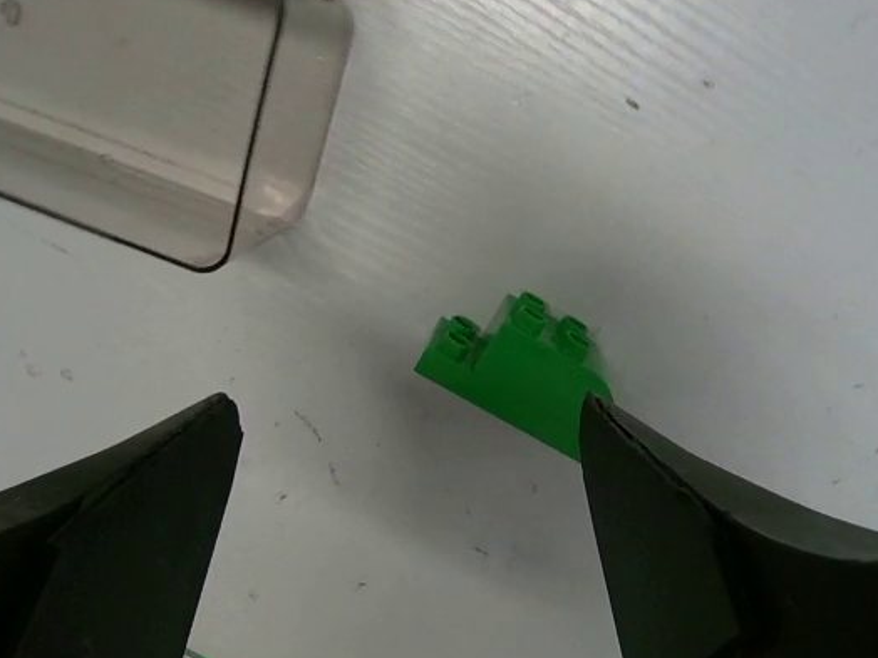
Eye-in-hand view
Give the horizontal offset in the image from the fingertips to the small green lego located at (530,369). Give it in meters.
0.035 to the right

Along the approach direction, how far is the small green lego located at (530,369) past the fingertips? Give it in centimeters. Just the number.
3.7

